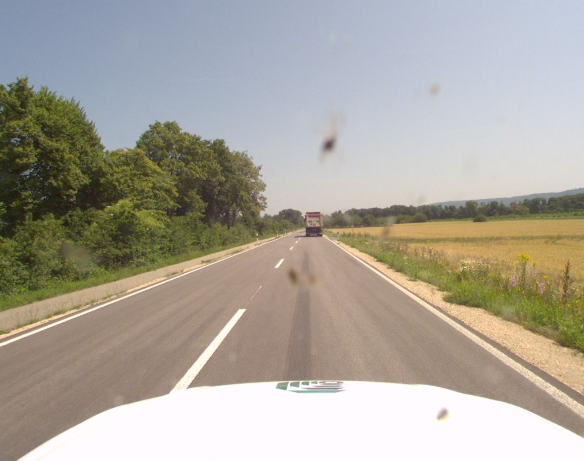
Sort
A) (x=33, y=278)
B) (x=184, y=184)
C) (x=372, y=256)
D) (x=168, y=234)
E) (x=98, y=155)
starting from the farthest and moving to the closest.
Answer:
(x=184, y=184) > (x=168, y=234) > (x=98, y=155) > (x=372, y=256) > (x=33, y=278)

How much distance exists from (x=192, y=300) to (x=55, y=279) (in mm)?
9018

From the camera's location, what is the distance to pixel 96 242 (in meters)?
20.2

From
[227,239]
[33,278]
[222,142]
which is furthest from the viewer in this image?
[222,142]

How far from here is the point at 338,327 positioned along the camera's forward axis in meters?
6.21

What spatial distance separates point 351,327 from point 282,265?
10370mm

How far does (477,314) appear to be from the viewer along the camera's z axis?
722 cm

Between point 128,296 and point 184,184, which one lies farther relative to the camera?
point 184,184

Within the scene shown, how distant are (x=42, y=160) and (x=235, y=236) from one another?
30.3m

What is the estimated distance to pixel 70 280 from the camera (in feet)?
51.5

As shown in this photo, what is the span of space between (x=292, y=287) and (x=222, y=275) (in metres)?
4.49

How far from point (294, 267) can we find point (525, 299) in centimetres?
914

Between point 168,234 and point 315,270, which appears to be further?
point 168,234

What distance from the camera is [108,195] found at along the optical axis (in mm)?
25925

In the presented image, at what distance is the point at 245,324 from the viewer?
6.59 meters

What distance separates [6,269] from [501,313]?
13.2m

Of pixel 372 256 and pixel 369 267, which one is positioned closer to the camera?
pixel 369 267

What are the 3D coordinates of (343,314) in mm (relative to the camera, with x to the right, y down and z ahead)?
(885, 1431, 7142)

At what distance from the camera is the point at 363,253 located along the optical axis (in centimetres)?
2347

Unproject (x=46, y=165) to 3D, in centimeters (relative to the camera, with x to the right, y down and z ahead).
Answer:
(-1315, -346, 2253)

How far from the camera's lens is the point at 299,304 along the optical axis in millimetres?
8210

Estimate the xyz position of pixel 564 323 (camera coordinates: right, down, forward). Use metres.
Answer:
(3.95, 1.32, 5.90)

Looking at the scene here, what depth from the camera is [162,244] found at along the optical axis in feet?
86.4
